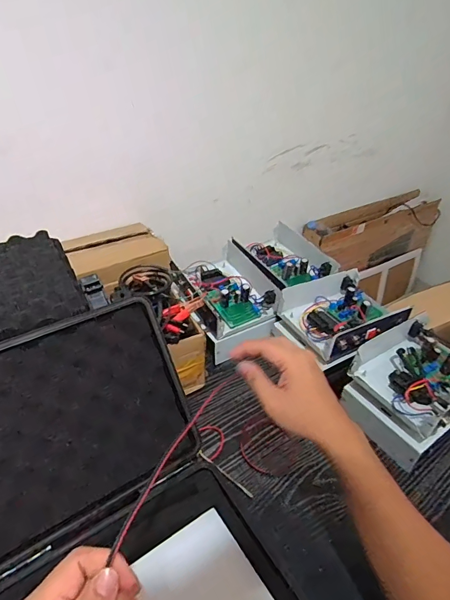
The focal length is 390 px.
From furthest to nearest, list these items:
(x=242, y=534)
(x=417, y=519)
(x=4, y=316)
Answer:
1. (x=4, y=316)
2. (x=242, y=534)
3. (x=417, y=519)

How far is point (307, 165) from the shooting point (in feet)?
5.350

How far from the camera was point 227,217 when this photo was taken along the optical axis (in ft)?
4.618

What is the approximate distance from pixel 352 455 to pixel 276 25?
1613 mm

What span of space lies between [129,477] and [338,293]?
54.1cm

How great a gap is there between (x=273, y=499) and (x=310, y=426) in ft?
0.664

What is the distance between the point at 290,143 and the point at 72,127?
937mm

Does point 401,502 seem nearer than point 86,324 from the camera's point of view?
Yes

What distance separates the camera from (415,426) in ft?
1.849

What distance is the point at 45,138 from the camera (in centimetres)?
111.4

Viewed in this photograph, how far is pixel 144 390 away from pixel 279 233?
0.592 meters

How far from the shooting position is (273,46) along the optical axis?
5.020ft

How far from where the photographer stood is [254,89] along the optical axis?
1664 millimetres

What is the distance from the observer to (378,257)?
6.162 feet

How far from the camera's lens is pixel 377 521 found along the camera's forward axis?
0.399 m

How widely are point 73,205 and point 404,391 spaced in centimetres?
106.0

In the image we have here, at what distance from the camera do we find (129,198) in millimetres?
1313

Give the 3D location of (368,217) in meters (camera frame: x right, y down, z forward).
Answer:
(0.674, -0.390, 1.838)

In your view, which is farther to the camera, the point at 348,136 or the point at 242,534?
the point at 348,136

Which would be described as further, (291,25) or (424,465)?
(291,25)

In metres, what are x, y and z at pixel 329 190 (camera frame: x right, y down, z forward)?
(0.461, -0.482, 1.723)

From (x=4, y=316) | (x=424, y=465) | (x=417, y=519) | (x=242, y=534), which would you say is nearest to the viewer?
(x=417, y=519)

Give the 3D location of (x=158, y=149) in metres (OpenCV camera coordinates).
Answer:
(-0.222, -0.502, 1.299)
